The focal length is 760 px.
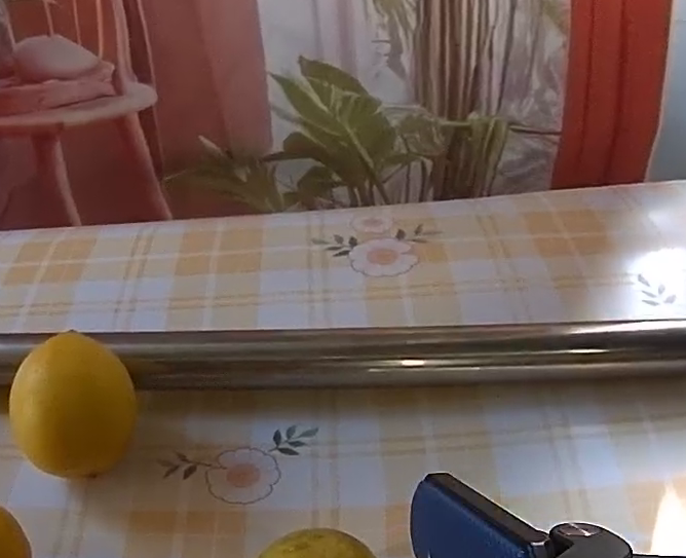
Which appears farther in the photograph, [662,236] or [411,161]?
[411,161]

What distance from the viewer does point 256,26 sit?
67.2 centimetres

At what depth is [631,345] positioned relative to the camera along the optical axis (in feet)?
1.12

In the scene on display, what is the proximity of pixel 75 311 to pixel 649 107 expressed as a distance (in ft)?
1.84

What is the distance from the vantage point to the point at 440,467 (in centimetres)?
31.9

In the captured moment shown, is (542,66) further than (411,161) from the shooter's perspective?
No

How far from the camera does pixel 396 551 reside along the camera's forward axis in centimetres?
28.8

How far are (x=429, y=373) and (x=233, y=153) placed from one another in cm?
47.2

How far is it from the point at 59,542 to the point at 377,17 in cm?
52.7

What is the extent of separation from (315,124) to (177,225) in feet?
0.96

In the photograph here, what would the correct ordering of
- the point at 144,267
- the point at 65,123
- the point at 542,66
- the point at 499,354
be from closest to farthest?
the point at 499,354 → the point at 144,267 → the point at 542,66 → the point at 65,123

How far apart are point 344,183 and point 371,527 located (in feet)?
1.68

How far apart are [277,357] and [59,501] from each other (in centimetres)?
11.6

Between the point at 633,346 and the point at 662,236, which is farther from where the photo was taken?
the point at 662,236

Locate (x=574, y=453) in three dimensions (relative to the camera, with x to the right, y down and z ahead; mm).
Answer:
(104, 74, 322)

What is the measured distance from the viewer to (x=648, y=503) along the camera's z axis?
29.9 centimetres

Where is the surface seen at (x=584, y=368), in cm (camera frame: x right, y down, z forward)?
(11.4, 4.0, 34.4)

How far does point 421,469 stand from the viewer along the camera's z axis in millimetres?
319

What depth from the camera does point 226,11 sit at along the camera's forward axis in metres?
0.66

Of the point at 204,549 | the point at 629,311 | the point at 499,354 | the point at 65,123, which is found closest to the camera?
the point at 204,549

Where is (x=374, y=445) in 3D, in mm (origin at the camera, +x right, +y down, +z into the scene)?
(15, 72, 330)

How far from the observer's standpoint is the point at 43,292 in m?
0.42

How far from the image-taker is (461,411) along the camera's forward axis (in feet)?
1.12
